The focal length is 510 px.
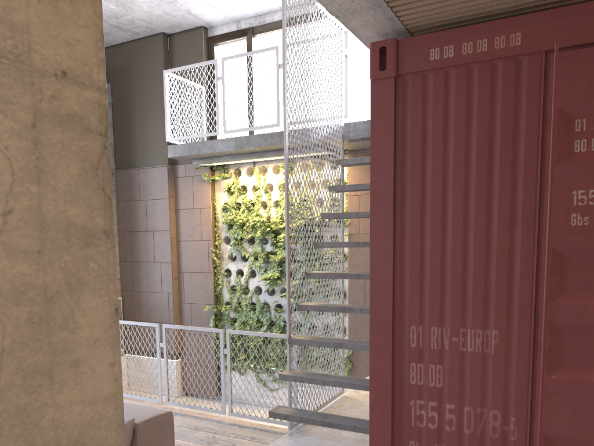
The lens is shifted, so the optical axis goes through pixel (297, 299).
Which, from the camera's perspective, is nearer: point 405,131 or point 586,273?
point 586,273

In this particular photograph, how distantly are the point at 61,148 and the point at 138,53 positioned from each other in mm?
8082

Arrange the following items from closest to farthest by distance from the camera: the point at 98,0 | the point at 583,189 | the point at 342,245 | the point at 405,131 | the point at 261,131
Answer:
the point at 98,0
the point at 583,189
the point at 405,131
the point at 342,245
the point at 261,131

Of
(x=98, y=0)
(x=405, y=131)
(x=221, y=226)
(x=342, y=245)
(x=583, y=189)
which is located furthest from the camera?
(x=221, y=226)

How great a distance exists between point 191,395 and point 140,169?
3.81 m

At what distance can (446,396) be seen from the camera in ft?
11.0

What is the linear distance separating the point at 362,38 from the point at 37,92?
2.85 metres

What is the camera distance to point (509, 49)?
2.94 meters

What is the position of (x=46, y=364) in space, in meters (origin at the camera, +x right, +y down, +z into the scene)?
(-0.53, 0.14, 1.07)

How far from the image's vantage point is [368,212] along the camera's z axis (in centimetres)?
500

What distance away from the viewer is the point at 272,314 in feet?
25.2

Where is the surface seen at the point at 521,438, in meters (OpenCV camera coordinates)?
(1.40, 0.86, 3.16)

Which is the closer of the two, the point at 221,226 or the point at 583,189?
the point at 583,189

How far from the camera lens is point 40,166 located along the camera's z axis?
3.41 ft

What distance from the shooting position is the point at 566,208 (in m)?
2.88

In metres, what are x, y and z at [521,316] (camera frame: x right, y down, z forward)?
(1.36, 0.10, 3.09)

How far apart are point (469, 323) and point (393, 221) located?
0.82m

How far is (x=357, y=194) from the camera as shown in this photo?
666 cm

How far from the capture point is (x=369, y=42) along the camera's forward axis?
11.3 feet

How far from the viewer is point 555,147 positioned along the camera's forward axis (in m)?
2.87

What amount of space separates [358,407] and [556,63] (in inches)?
151

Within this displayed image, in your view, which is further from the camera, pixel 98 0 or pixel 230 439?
pixel 230 439

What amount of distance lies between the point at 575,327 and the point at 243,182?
5654mm
